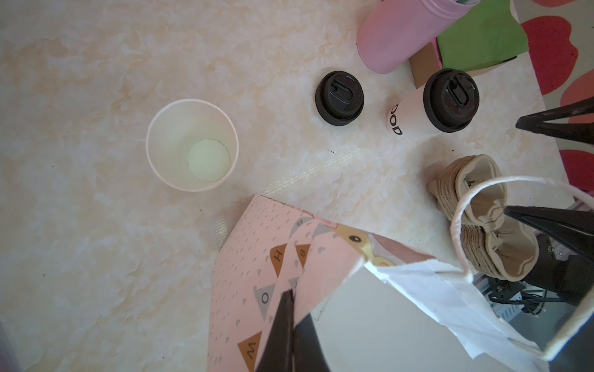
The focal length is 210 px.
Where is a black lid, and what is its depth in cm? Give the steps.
Location: (450, 100)
Opposite edges: (425, 112), (476, 87)
Apparent size = √((476 - 425)² + (112 - 87)²) = 57 px
Physical size ≈ 8.4 cm
Depth = focal length · physical size / apparent size = 210 · 8.4 / 57 = 30.9 cm
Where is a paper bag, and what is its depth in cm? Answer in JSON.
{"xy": [257, 257], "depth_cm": 16.0}
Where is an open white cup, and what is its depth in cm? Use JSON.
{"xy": [192, 145], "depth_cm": 30.7}
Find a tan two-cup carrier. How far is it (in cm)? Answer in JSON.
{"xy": [514, 251], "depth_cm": 39.3}
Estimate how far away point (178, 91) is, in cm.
32.7
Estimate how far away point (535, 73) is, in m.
0.56
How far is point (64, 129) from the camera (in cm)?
29.0
